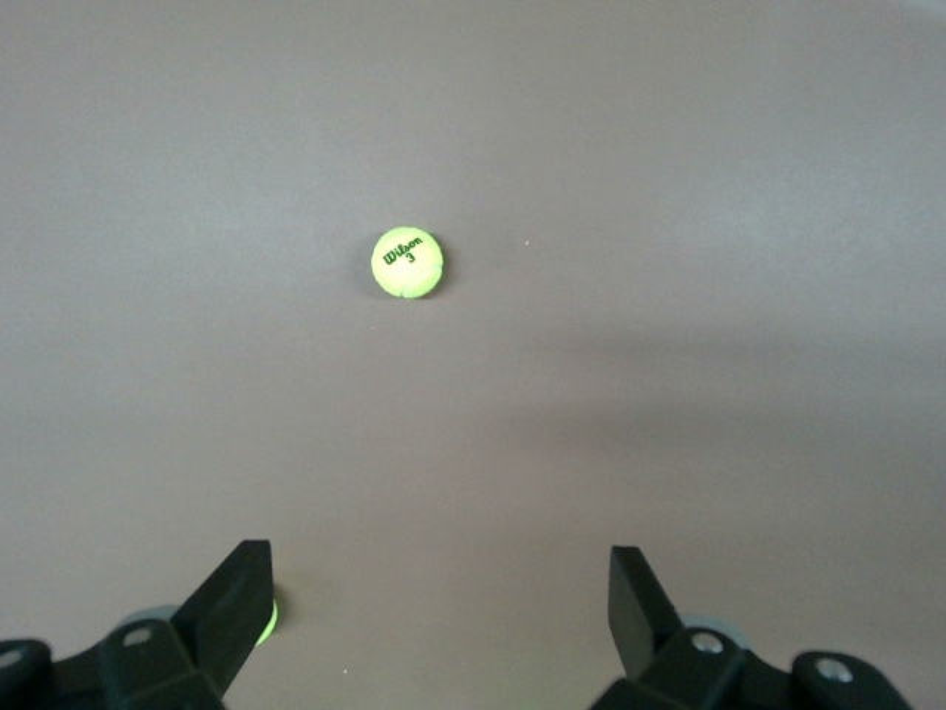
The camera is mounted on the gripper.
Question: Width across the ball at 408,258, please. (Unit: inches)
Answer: About 2.6 in.

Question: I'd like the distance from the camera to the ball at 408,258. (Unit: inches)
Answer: About 21.0 in.

